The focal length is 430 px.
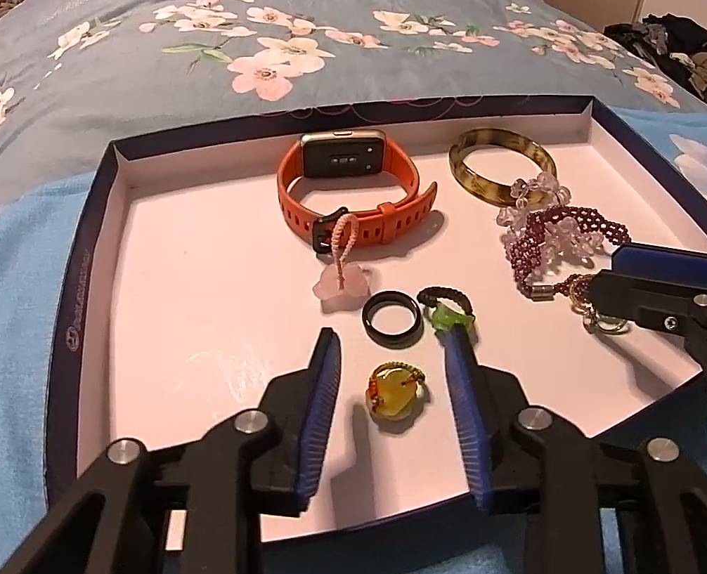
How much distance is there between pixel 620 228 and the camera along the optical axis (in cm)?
17.4

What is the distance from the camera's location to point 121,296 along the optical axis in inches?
6.60

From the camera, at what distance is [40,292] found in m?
0.165

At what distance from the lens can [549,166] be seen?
0.720 ft

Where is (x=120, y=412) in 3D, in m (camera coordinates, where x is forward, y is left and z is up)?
(0.137, 0.085, -0.048)

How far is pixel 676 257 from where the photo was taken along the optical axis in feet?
0.440

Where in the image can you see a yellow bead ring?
(396,392)

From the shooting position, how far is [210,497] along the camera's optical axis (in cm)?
6.6

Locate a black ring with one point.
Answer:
(392,315)

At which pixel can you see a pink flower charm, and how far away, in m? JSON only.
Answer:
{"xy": [341, 283], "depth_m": 0.163}

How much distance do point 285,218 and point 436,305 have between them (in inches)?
3.02

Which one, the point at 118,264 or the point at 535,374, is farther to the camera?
the point at 118,264

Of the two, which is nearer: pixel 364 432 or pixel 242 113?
pixel 364 432

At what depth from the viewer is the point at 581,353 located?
6.13 inches

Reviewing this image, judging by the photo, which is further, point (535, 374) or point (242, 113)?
point (242, 113)

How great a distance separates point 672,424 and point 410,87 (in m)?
0.402

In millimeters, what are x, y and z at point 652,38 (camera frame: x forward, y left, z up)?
(1104, -1090, 880)

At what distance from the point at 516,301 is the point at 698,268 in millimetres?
78

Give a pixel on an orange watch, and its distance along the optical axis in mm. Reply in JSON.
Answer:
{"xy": [355, 190], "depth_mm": 211}

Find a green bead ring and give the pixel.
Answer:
[447,313]

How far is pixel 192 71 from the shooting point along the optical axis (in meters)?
0.390

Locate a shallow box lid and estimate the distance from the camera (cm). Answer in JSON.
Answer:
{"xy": [92, 268], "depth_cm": 15.8}

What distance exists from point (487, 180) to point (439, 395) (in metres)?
0.115
